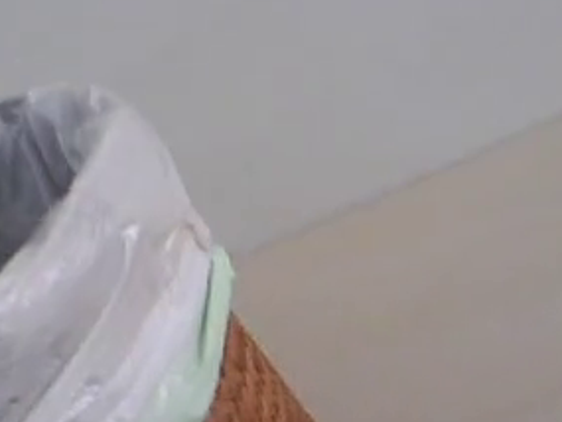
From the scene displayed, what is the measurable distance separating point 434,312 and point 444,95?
15.7 cm

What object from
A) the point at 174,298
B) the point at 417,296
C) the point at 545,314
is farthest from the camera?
the point at 417,296

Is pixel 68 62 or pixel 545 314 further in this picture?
pixel 68 62

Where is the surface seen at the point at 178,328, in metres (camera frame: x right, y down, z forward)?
(-0.032, 0.037, 0.299)

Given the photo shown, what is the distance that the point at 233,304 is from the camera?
68.6 centimetres

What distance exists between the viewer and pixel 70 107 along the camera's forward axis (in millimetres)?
360

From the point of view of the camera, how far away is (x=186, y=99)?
650 millimetres

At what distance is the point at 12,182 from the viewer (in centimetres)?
41.9

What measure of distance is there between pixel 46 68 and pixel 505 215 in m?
0.308

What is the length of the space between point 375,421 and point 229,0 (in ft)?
0.891

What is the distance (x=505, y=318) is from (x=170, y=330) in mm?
274

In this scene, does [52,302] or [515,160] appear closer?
[52,302]

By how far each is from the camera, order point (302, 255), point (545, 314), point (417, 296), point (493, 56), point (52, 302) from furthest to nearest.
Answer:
point (302, 255) → point (493, 56) → point (417, 296) → point (545, 314) → point (52, 302)

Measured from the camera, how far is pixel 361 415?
0.520 m

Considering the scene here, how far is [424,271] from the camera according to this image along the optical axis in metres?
0.594

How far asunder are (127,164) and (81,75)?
374 millimetres

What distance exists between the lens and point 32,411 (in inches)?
9.62

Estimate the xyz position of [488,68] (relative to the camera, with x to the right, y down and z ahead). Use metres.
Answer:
(0.130, -0.089, 0.628)

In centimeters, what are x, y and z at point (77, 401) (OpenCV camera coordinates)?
(-5.5, 5.1, 25.6)

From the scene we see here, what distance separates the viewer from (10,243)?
1.421 ft

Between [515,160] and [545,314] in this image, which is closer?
[545,314]

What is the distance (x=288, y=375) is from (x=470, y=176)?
0.604ft

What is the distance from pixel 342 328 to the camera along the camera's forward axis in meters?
0.593
